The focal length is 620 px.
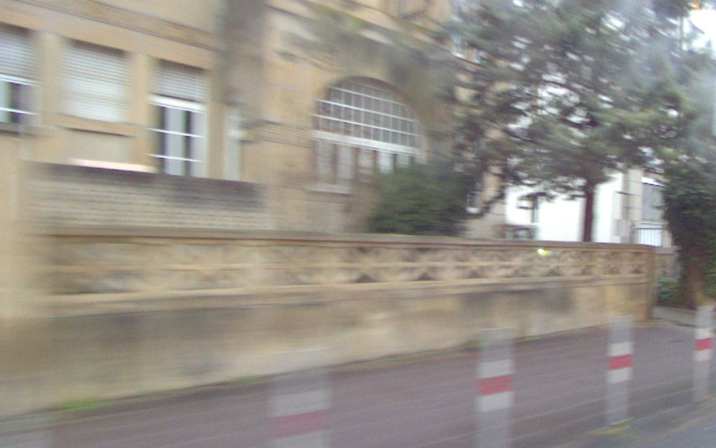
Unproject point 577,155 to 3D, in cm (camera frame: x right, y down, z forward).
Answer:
(326, -98, 896)

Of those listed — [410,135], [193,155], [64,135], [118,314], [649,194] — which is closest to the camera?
[118,314]

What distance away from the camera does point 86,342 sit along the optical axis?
506 centimetres

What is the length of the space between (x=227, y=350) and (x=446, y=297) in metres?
2.95

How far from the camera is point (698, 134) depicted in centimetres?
866

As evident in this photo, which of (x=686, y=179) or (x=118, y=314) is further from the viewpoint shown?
(x=686, y=179)

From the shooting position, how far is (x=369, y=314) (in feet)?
22.4

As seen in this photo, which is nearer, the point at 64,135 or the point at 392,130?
the point at 64,135

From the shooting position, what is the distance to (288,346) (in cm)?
621

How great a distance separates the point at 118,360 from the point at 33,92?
696 cm

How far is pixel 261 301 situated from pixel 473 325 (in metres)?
3.17

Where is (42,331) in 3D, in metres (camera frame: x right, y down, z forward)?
(-2.35, 0.78, 4.87)

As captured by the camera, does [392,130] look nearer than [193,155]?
No

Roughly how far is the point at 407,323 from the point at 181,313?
2727 mm

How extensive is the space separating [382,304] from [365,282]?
1.07 feet

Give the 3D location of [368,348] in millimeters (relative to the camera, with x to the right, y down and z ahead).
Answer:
(126, 1336, 6853)

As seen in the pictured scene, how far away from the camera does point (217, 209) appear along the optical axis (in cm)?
1009

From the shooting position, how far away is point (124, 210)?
9248 millimetres

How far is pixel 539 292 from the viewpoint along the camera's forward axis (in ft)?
29.1

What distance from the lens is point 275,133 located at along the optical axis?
35.3 ft

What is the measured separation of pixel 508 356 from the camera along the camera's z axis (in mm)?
7226

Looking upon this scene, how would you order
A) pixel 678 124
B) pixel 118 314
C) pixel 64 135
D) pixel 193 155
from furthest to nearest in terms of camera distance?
pixel 193 155, pixel 64 135, pixel 678 124, pixel 118 314

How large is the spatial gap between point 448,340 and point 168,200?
475 cm
